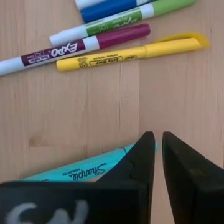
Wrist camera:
lateral gap from the fingertips to the teal marker at x=74, y=172 = 6.2 centimetres left
the teal marker at x=74, y=172 forward offset from the fingertips along the approach axis = 3.5 centimetres
